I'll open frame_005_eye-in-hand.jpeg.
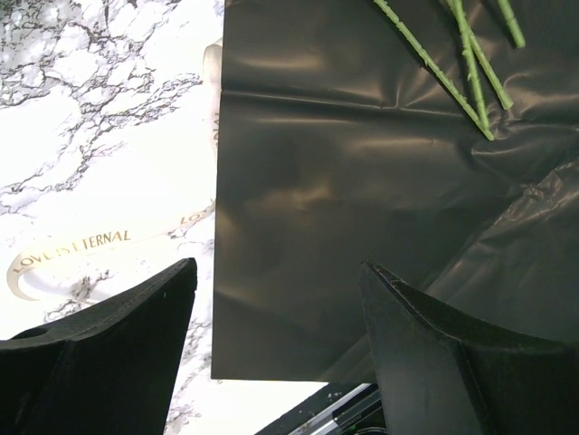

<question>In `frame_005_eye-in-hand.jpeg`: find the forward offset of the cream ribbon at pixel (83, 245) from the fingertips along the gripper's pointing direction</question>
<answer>4.0 inches</answer>
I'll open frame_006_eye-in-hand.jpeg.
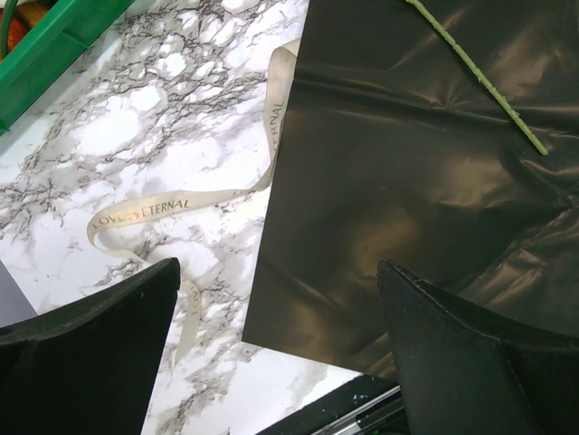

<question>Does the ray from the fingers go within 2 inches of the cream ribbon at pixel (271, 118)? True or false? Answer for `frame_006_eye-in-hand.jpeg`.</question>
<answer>false</answer>
